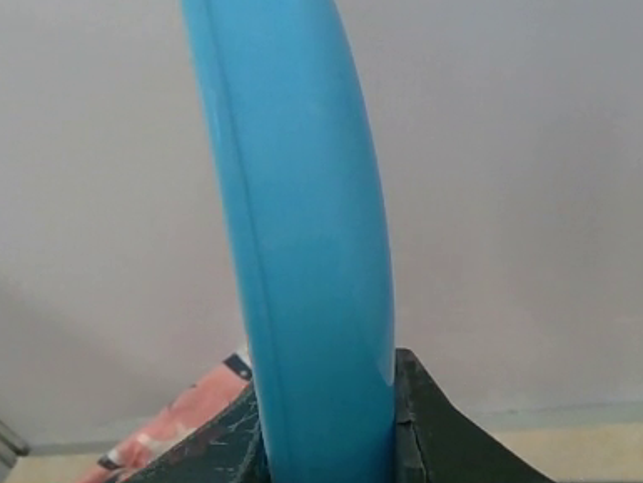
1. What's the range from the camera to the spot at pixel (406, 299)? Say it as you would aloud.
sixty-three centimetres
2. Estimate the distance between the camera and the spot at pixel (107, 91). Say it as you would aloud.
fifty-eight centimetres
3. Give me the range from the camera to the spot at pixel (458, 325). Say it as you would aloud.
sixty-three centimetres
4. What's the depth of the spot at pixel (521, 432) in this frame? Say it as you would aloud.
sixty-six centimetres
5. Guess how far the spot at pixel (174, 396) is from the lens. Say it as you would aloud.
eighty-four centimetres
